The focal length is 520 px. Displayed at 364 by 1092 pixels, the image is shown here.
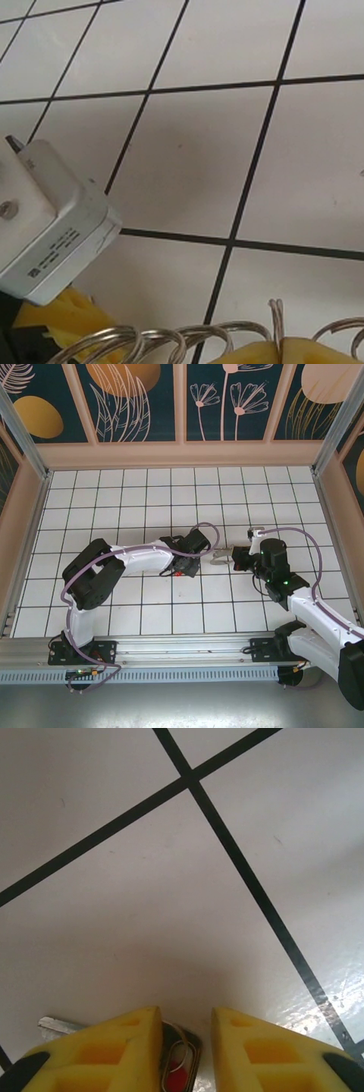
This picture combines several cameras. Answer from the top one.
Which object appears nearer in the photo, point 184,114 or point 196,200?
point 196,200

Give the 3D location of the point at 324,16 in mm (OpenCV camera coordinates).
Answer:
(85, -100, 301)

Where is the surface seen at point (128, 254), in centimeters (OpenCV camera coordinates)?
(-2.9, 4.1, 29.6)

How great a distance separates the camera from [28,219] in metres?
0.16

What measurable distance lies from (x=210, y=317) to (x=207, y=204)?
0.208 ft

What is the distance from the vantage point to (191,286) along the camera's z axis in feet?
0.86

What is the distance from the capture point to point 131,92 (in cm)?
36.9

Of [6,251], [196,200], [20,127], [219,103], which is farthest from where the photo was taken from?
[20,127]

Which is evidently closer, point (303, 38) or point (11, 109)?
point (303, 38)

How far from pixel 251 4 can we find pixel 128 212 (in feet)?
0.53

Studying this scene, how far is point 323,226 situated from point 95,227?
110 mm

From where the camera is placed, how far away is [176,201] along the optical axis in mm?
295

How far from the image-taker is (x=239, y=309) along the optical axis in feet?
0.79

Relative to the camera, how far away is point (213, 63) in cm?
33.6

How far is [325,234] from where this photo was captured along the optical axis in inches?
9.19

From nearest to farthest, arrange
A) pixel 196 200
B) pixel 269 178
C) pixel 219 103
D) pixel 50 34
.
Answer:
pixel 269 178 → pixel 196 200 → pixel 219 103 → pixel 50 34

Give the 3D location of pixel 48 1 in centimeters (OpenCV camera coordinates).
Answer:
(-12.3, -16.9, 50.9)

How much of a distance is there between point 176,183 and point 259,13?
0.421 feet

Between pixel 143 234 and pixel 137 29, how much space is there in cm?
18.1

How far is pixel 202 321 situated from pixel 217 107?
0.428 feet

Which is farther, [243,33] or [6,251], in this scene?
[243,33]

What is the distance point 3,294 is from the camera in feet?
0.72

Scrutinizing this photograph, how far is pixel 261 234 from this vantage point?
25.3 cm
